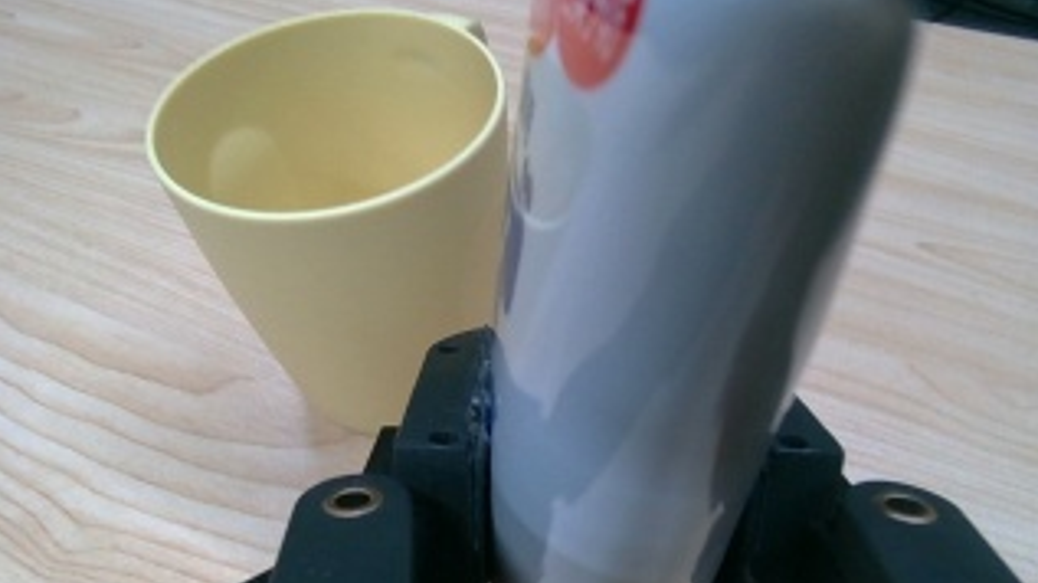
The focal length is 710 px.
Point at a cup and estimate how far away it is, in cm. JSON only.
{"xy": [325, 139], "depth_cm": 21.6}
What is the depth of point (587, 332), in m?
0.060
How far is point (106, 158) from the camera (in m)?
0.328
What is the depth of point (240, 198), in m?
0.202
